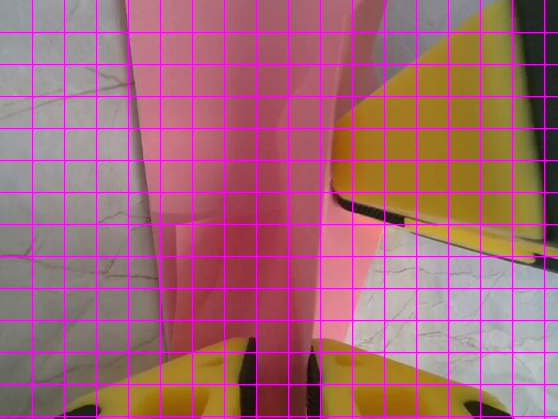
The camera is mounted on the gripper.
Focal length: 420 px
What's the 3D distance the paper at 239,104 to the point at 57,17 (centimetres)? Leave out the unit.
4.4
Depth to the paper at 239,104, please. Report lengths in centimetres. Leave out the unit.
10.7
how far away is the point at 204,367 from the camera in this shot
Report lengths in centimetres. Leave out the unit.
7.6
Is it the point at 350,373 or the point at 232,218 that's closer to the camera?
point at 350,373
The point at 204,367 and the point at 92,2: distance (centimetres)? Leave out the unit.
7.6
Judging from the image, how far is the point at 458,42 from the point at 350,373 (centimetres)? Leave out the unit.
5.7
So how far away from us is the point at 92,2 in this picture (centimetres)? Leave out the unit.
8.6
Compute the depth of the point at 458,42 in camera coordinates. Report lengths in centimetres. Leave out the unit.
6.5
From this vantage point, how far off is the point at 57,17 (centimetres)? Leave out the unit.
8.1
